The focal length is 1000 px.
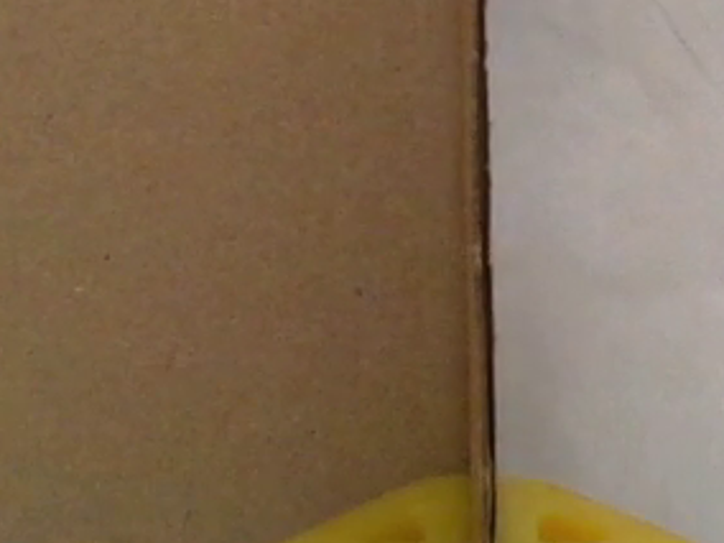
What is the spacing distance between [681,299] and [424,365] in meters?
0.041

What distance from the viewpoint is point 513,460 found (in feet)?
0.478

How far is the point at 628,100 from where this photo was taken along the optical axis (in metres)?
0.141

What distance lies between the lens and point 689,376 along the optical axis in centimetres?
14.4

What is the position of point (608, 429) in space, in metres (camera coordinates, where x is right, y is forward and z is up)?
(0.036, 0.145, -0.023)

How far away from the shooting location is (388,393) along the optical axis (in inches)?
5.14

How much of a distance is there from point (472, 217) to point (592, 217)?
0.076 ft

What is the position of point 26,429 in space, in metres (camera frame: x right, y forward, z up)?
(-0.042, 0.134, -0.020)

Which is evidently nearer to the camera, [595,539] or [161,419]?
[595,539]

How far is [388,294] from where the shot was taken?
13.0 cm

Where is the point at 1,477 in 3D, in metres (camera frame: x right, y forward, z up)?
(-0.045, 0.135, -0.026)

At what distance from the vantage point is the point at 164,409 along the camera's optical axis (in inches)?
5.23

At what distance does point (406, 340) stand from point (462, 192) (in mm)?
20

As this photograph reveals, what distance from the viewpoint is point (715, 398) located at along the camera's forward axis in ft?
0.474

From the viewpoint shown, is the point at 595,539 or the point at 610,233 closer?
the point at 595,539

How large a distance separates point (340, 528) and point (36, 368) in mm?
64

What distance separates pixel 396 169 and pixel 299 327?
24 millimetres

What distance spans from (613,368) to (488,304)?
0.070 feet

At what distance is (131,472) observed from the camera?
0.134 meters

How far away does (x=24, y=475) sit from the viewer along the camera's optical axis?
135 millimetres

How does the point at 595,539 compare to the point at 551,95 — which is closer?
the point at 595,539
